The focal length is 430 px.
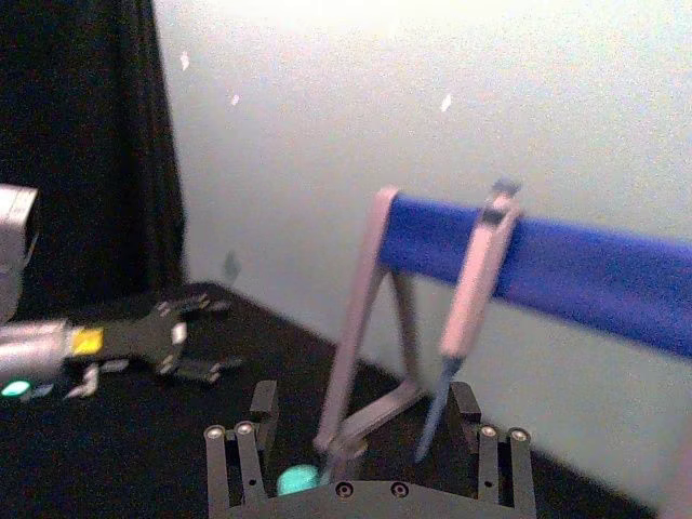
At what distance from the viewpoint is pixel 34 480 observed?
39.5cm

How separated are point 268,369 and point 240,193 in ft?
1.169

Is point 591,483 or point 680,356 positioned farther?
point 591,483

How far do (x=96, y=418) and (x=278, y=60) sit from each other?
0.548 metres

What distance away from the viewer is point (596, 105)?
0.368 meters

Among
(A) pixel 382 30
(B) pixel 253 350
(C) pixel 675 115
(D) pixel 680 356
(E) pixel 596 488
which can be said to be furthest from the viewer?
(B) pixel 253 350

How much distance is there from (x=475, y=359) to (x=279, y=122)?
0.460 meters

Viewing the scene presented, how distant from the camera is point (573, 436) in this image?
0.437 meters

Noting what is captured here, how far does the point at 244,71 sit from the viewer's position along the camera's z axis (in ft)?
2.353

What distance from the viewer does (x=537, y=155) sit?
1.350 ft

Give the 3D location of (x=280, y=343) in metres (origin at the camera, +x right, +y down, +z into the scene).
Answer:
(-0.099, 0.132, 0.672)

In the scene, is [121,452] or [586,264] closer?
[586,264]

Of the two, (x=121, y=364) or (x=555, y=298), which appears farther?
(x=121, y=364)

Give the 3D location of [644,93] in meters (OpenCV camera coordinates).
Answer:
(0.245, -0.135, 0.343)

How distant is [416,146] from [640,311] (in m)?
0.311

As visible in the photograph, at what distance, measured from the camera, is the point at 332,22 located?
55.9 centimetres

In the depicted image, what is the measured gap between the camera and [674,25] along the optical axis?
32.3 cm

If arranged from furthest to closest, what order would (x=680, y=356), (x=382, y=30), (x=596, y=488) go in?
(x=382, y=30)
(x=596, y=488)
(x=680, y=356)

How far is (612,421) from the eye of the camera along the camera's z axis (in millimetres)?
408

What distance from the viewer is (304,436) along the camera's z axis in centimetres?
47.1

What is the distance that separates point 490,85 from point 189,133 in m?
0.664

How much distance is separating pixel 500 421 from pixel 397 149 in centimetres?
34.7

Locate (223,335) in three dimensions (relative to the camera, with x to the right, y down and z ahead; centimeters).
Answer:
(-19.5, 12.3, 69.0)
